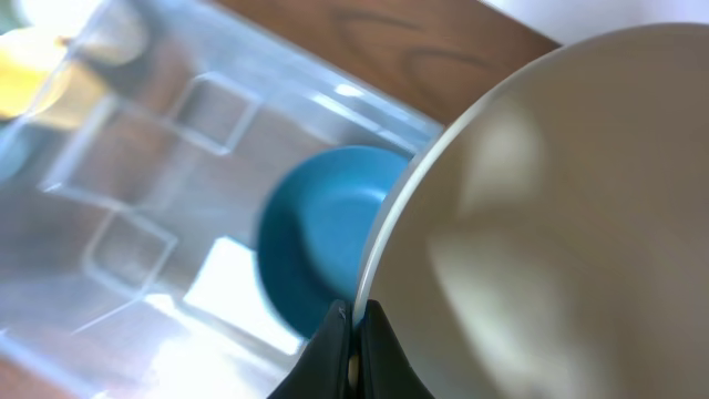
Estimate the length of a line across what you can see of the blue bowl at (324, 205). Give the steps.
True size: about 16.0 cm
Edges: (284, 319), (351, 146)
Size in pixels = sqrt((351 - 284)^2 + (319 - 146)^2) = 186 px
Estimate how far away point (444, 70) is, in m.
0.40
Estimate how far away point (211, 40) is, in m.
0.40
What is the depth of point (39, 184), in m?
0.38
